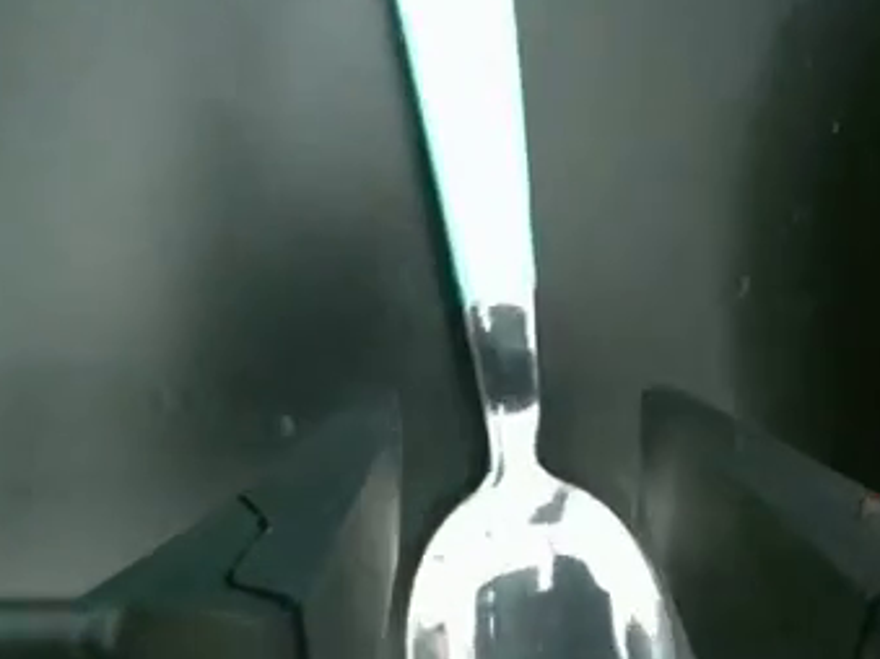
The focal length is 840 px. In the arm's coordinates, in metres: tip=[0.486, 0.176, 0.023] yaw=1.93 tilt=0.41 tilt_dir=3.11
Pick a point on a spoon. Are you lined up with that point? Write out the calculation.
Spoon: pixel (538, 639)
Where the gripper would land: (524, 426)
Gap right in the image ≈ 0.003 m
Gap up in the image ≈ -0.030 m
Image right, in the arm's axes = (cos(yaw), sin(yaw)) = (cos(1.93), sin(1.93)) = (-0.352, 0.936)
Image up, in the arm's axes = (-sin(yaw), cos(yaw)) = (-0.936, -0.352)
Move = gap right × image right + gap up × image up = 0.003 × (-0.352, 0.936) + (-0.030) × (-0.936, -0.352) = (0.027, 0.013) m
Target = tip + move = (0.486, 0.176) + (0.027, 0.013) = (0.513, 0.189) m
Distance to move = √(0.027² + 0.013²) = 0.030 m
Lined up (within 0.02 m)? 0.030 ≥ 0.02, so no
